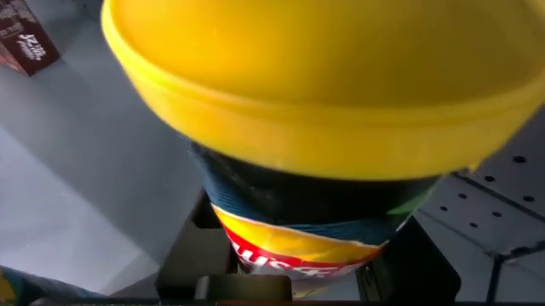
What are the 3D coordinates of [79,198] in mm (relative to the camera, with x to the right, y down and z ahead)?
(-166, 39, 242)

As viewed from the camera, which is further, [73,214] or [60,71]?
[60,71]

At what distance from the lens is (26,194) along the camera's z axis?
239 millimetres

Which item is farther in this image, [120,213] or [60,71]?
[60,71]

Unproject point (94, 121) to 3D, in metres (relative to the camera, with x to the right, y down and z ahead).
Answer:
(-0.185, -0.034, 0.291)

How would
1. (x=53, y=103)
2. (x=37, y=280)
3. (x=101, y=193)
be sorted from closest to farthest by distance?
1. (x=37, y=280)
2. (x=101, y=193)
3. (x=53, y=103)

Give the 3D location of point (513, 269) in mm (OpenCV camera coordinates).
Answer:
(193, 93, 224)

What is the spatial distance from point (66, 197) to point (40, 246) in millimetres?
41

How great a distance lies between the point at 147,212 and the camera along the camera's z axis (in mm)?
241

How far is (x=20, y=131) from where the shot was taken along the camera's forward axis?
27.5 centimetres

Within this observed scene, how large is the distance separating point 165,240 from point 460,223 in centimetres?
24.5

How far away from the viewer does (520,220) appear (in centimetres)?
20.3

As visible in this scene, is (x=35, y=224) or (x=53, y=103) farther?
(x=53, y=103)

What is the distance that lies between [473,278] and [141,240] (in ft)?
0.886

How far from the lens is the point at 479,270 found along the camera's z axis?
0.230 metres

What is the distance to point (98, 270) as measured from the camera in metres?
0.211

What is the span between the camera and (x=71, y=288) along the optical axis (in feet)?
0.662

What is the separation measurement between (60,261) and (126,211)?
0.056 metres

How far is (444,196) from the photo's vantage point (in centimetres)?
23.2

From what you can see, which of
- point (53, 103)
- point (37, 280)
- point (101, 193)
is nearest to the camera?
point (37, 280)

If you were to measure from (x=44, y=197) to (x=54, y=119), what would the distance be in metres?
0.092

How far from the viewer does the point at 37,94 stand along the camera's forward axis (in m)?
0.305

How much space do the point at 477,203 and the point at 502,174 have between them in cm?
3.5
